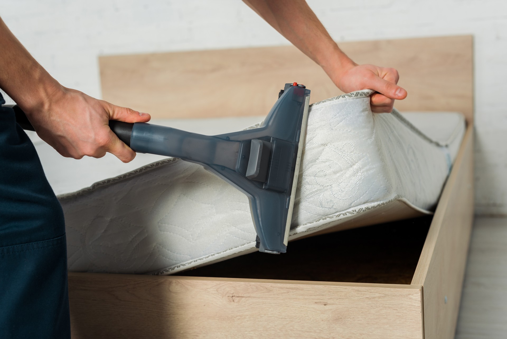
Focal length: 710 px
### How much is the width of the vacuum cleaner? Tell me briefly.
Close to 272 millimetres.

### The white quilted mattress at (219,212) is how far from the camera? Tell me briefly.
1303 millimetres or so.

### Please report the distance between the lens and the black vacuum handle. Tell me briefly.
1117 millimetres or so.

